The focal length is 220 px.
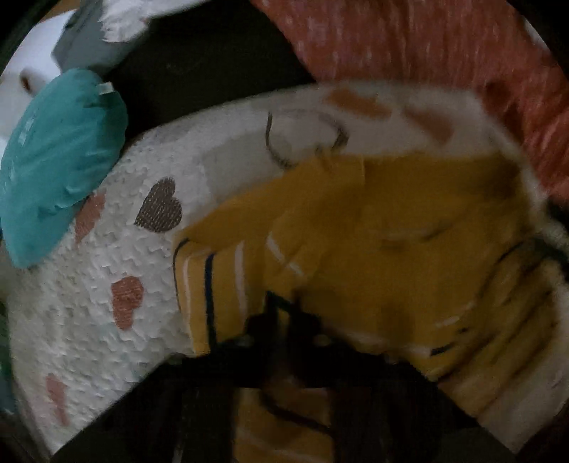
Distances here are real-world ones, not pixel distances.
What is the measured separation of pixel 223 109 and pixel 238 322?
32.7 centimetres

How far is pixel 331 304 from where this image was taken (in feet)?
0.490

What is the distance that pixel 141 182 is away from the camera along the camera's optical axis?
0.818 ft

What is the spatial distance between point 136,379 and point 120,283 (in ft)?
0.358

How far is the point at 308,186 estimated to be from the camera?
19.3cm

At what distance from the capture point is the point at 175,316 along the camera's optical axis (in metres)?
0.174

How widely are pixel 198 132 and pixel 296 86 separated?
7.48 inches

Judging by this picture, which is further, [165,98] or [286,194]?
[165,98]

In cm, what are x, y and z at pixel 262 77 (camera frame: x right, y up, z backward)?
(-3.4, 27.4, -29.6)

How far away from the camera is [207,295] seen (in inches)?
5.55

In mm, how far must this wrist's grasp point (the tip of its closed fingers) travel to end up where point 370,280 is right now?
69

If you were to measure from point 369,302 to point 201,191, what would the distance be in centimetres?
20.2

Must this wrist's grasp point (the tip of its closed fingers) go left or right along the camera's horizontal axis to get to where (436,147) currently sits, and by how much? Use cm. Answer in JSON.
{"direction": "right", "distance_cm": 20.7}

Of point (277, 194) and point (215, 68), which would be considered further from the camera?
point (215, 68)

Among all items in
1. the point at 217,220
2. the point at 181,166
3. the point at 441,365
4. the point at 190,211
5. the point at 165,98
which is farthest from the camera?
the point at 165,98

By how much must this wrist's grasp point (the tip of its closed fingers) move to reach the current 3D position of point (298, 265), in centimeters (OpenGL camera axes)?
(1.1, 1.6, -2.8)

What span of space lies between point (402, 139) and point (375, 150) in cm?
5.2

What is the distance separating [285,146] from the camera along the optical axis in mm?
241

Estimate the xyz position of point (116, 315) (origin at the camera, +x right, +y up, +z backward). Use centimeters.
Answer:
(-18.5, -8.4, -18.0)

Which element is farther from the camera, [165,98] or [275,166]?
[165,98]

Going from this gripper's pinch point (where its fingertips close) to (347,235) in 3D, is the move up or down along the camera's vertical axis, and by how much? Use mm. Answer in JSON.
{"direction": "up", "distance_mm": 38}

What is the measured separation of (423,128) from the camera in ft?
0.785

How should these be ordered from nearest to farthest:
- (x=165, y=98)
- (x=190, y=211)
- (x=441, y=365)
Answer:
(x=441, y=365) → (x=190, y=211) → (x=165, y=98)

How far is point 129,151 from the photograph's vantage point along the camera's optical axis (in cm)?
28.7

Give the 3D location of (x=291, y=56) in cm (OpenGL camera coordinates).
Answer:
(1.3, 30.2, -26.8)

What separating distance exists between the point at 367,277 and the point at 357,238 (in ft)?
0.107

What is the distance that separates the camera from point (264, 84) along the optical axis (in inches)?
12.12
